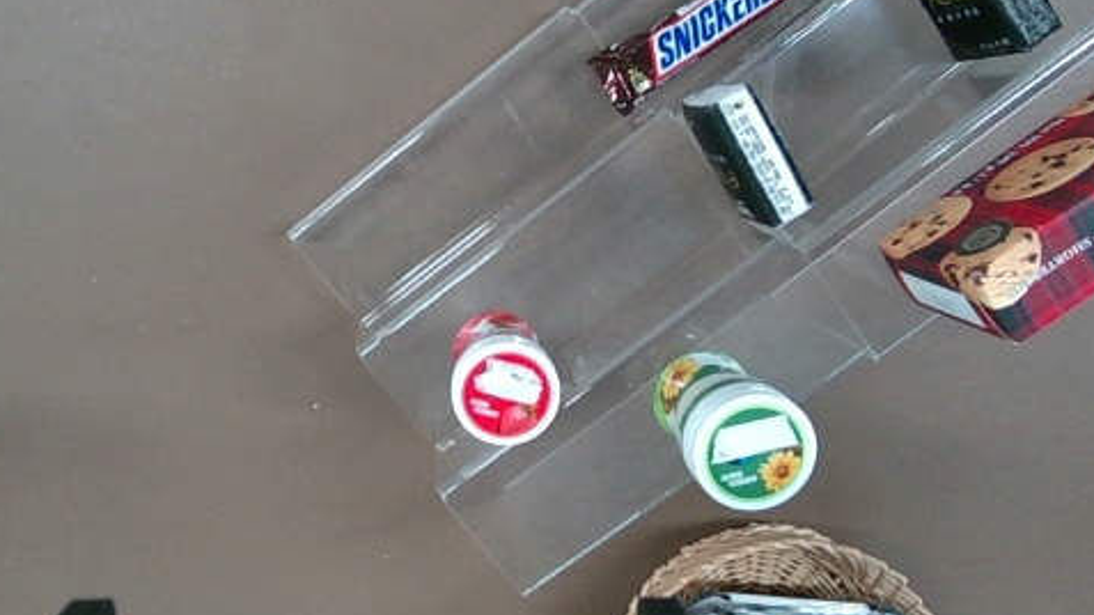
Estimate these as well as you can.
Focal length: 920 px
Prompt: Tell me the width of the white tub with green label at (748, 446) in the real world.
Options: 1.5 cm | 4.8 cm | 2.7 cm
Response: 4.8 cm

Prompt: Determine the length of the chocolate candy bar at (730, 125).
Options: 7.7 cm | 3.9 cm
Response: 7.7 cm

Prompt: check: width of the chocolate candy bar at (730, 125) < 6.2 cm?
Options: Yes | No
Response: Yes

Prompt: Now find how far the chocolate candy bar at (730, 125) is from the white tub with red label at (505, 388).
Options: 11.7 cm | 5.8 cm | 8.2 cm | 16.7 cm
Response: 16.7 cm

